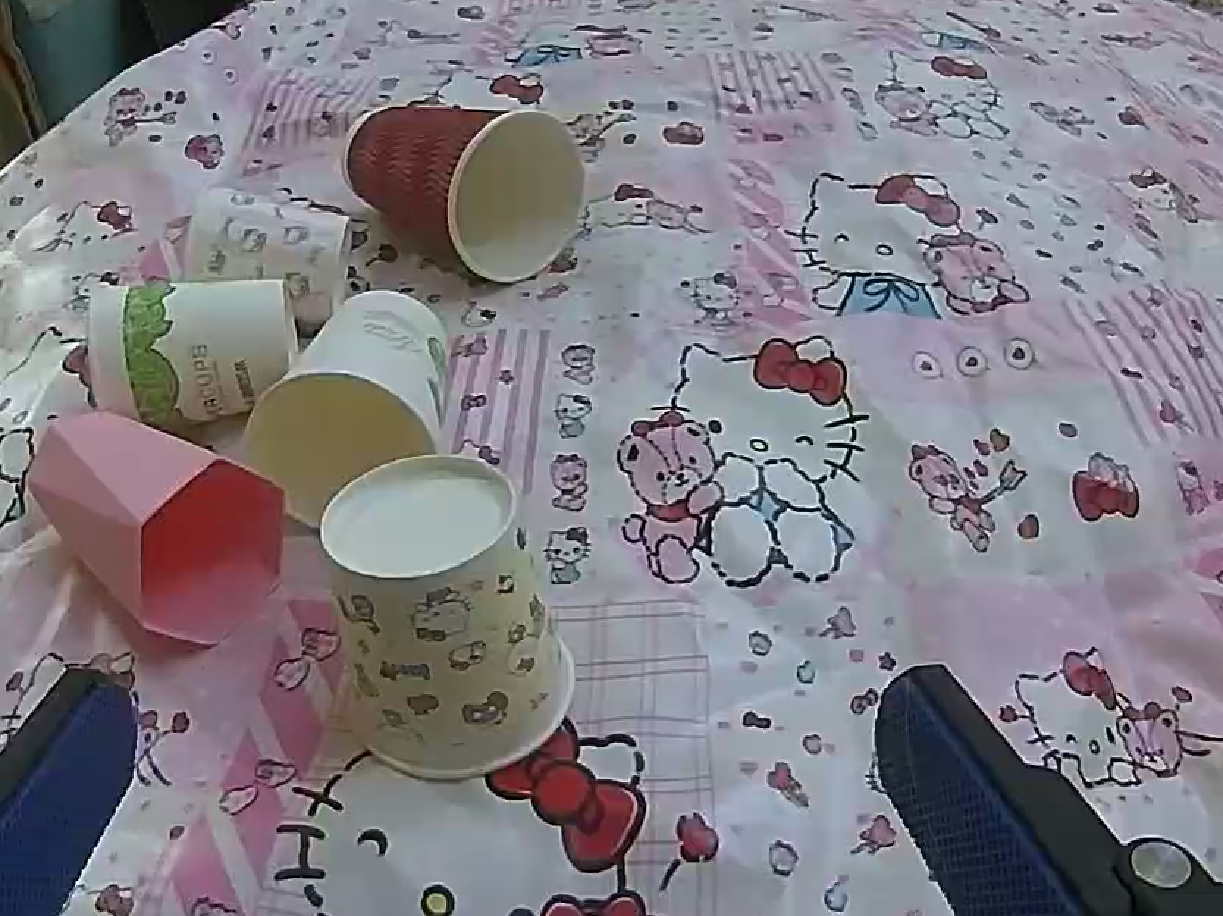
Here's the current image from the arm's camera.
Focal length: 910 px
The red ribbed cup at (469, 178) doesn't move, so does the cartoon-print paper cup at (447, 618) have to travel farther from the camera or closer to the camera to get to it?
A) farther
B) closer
A)
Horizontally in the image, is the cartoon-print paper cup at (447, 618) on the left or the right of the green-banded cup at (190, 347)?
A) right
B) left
A)
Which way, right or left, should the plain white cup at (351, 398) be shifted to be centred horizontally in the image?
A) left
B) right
B)
